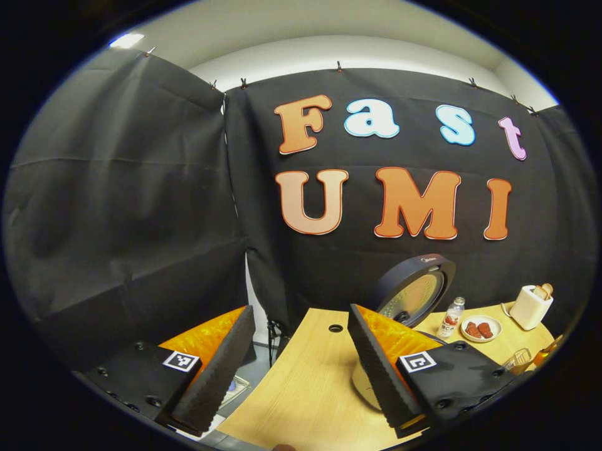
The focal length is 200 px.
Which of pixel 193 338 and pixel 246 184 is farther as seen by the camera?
pixel 246 184

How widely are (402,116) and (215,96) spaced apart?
0.927m

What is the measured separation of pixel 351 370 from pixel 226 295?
24.47 inches

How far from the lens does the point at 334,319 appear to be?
779 millimetres

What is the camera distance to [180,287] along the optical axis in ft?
1.845

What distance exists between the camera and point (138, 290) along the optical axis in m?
0.401

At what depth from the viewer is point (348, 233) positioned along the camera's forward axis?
83.0 centimetres

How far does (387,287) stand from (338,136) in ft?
2.340

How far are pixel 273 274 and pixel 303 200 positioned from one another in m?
0.499

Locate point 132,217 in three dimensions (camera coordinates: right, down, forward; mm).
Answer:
(-477, -29, 421)

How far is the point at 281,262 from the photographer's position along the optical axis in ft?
3.451

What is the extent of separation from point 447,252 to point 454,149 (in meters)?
0.498

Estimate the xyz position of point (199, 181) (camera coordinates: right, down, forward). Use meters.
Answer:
(-0.409, -0.204, 0.719)

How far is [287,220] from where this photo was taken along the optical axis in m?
0.933

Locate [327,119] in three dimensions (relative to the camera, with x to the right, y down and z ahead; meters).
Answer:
(0.115, -0.525, 0.761)

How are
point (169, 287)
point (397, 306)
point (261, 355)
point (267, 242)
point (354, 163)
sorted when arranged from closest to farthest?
point (397, 306) → point (169, 287) → point (354, 163) → point (267, 242) → point (261, 355)

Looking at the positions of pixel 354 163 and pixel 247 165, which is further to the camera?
pixel 247 165

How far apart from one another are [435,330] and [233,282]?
0.922 m

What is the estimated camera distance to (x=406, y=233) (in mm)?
737

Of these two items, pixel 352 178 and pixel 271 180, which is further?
pixel 271 180

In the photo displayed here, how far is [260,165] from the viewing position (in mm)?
942

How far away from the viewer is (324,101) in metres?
0.743

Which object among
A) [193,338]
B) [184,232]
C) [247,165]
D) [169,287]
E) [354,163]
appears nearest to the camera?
[193,338]
